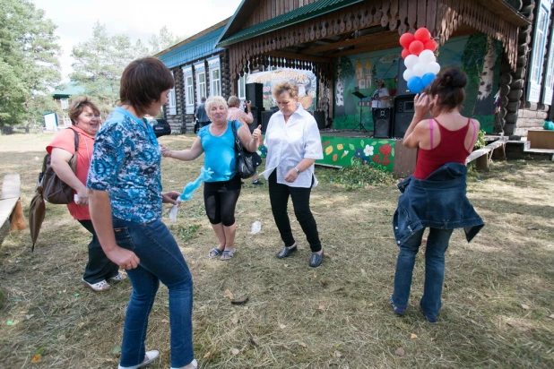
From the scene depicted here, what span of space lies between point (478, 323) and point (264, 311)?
1.56 metres

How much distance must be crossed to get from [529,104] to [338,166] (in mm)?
6070

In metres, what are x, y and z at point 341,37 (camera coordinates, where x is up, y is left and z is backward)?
(4.89, -2.15, -10.59)

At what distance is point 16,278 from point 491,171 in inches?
346

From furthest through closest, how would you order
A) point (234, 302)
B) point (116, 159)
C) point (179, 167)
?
point (179, 167), point (234, 302), point (116, 159)

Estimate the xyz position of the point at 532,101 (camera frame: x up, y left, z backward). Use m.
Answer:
(2.37, -7.29, -9.13)

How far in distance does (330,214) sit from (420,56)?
106 inches

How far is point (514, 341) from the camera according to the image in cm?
210

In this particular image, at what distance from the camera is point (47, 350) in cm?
215

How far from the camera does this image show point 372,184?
6.39 m

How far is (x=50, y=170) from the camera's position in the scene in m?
2.54

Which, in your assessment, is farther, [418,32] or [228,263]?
[228,263]

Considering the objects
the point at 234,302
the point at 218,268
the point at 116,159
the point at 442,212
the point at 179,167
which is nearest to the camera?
the point at 116,159

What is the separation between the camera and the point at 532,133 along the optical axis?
929 centimetres

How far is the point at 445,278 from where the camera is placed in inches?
113

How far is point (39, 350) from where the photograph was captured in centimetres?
213

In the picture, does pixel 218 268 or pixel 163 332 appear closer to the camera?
pixel 163 332

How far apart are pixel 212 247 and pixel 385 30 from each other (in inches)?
347

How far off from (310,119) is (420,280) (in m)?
1.76

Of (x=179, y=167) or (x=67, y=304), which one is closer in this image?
(x=67, y=304)

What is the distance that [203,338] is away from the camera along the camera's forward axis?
221cm

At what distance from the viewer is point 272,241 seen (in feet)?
12.7

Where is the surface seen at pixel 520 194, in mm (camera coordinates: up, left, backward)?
(-177, -4170, -5473)
